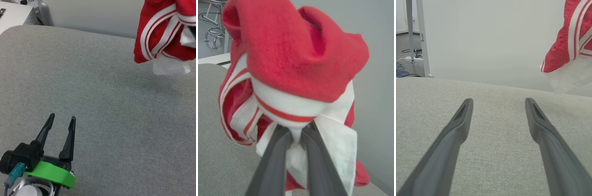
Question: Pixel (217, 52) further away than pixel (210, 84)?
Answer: Yes.

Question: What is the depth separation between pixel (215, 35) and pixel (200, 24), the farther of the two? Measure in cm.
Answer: About 30.2 cm.

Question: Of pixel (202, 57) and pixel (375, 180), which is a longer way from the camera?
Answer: Pixel (202, 57).

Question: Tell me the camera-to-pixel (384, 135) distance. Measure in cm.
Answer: About 46.4 cm.

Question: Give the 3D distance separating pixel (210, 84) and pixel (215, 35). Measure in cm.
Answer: About 120.5 cm.

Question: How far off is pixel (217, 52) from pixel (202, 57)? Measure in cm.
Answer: About 17.0 cm.

